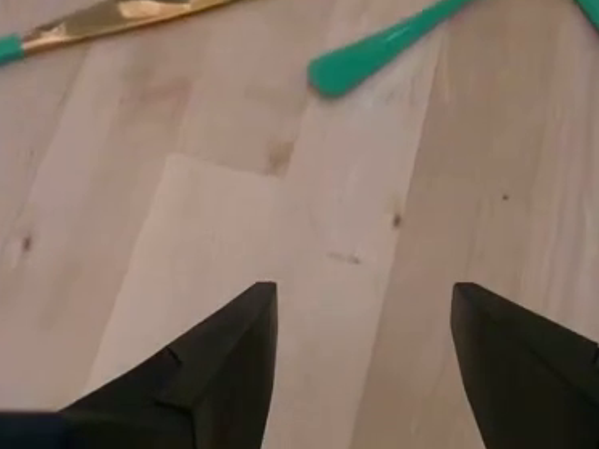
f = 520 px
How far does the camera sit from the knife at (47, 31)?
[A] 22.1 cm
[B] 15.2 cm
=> A
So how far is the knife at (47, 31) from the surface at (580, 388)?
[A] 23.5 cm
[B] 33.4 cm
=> A
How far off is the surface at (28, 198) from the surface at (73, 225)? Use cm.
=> 2.2 cm.
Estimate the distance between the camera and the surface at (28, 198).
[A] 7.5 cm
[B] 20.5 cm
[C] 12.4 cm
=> B
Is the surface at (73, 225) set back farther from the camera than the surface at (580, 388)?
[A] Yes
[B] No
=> A
